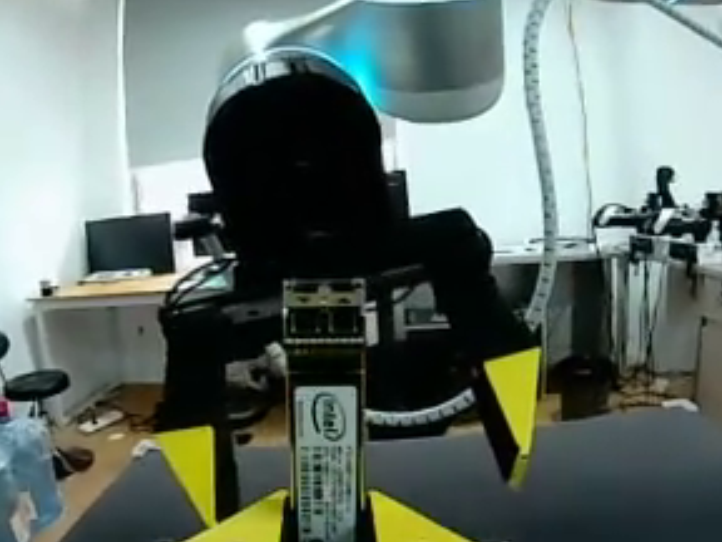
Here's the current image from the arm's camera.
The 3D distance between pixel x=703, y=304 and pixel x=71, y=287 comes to 3.04m.
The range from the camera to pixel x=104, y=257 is 2.98m.
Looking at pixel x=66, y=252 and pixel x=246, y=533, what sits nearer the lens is pixel x=246, y=533.
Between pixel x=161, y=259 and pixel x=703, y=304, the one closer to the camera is pixel x=703, y=304.
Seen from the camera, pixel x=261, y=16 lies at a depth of 2.81m.
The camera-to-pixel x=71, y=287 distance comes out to 2.58m.
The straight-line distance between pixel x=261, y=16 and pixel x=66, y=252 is 1.80m.
